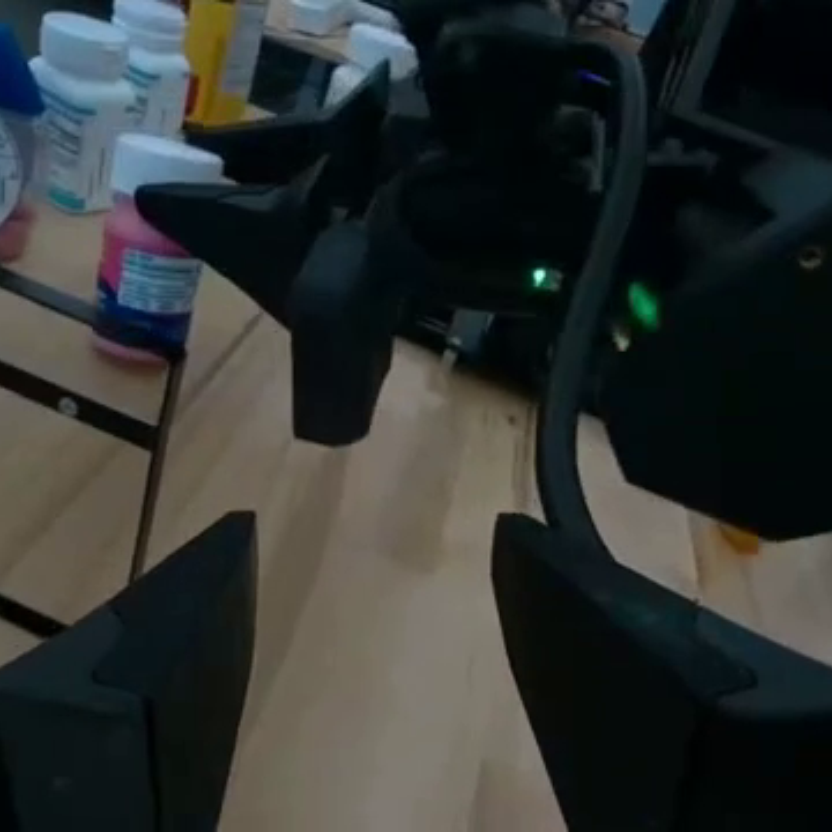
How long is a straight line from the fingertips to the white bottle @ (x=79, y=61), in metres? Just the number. 0.317
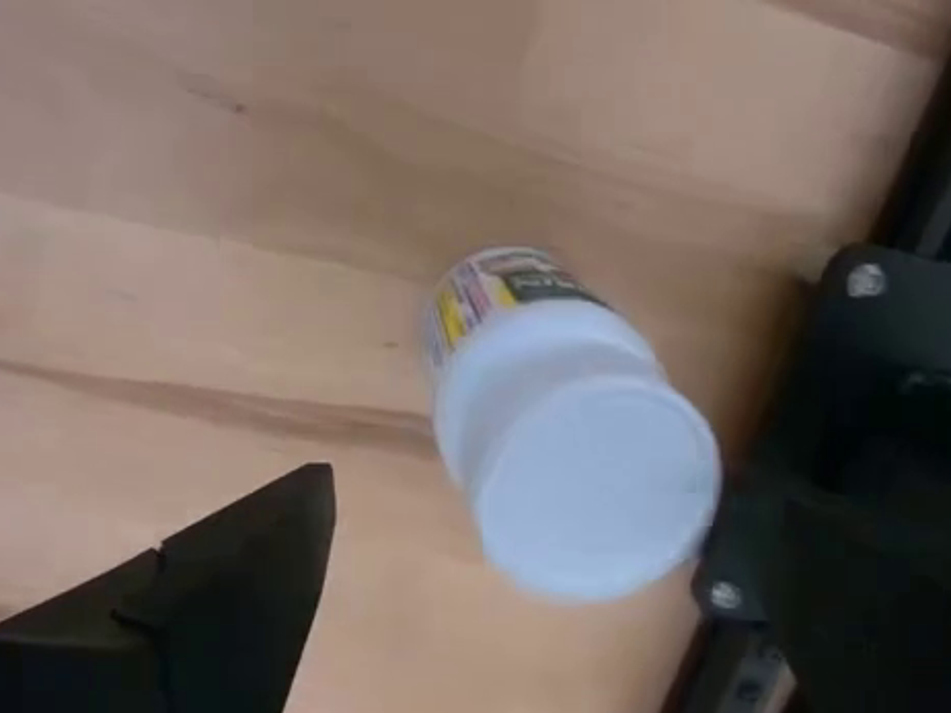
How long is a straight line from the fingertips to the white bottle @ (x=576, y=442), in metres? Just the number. 0.009
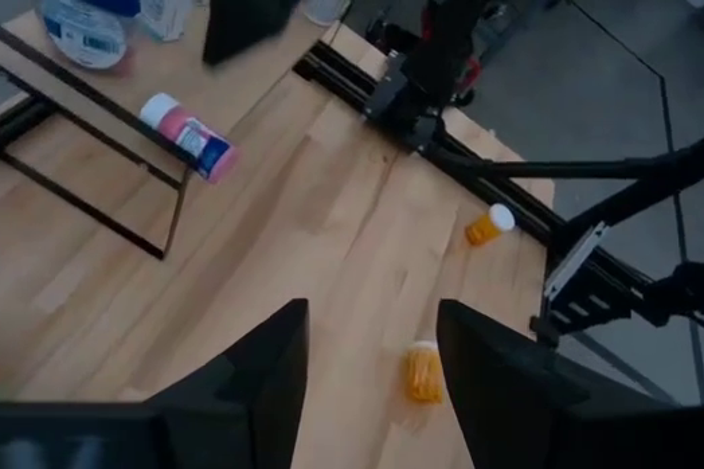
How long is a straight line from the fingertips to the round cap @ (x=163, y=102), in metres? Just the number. 0.314
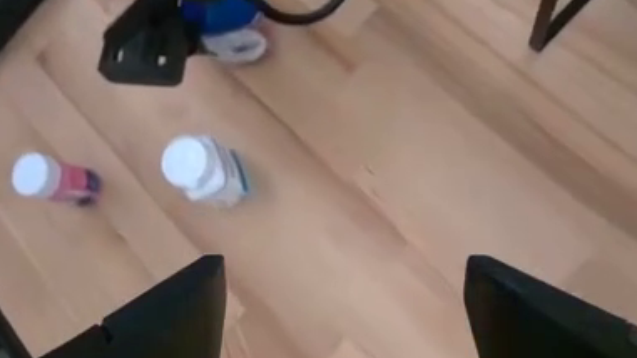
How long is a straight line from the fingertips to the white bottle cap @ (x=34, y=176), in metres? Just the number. 0.433
